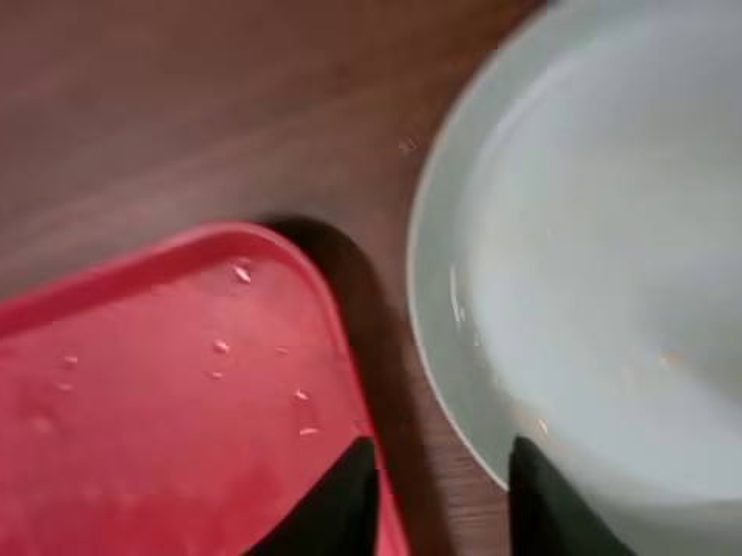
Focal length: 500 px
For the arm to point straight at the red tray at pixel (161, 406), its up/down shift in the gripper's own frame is 7.9 centimeters down.
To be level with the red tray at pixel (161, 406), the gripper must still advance 11.1 centimeters.
